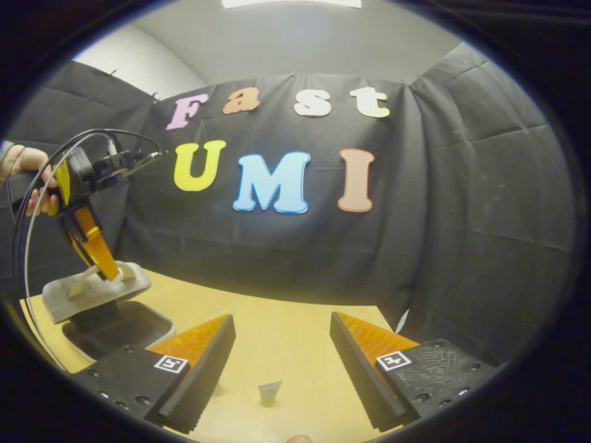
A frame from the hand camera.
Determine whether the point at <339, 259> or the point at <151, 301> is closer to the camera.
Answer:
point at <151, 301>
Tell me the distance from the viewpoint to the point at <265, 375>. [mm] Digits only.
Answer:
302
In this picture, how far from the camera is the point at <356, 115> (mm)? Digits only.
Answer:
816
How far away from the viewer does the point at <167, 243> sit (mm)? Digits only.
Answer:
845
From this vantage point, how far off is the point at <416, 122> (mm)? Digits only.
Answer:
768
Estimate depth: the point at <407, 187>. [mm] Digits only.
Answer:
771
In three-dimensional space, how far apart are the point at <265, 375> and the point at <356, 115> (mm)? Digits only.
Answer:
1120
